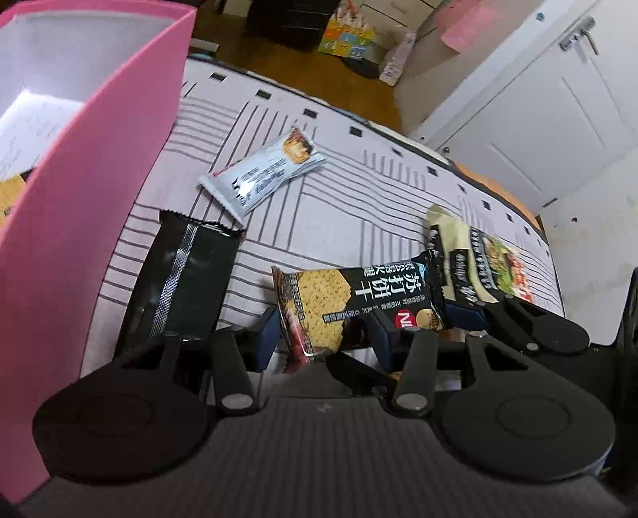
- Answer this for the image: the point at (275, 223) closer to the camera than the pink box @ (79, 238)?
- No.
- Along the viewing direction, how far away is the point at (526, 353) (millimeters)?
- Looks like 129 millimeters.
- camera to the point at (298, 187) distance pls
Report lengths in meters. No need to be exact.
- Somewhere near 0.25 meters.
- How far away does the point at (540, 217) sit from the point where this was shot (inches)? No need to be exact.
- Roughly 57 inches from the viewpoint.
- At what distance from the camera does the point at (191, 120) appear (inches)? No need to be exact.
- It's about 9 inches away.
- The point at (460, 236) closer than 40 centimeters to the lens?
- Yes.
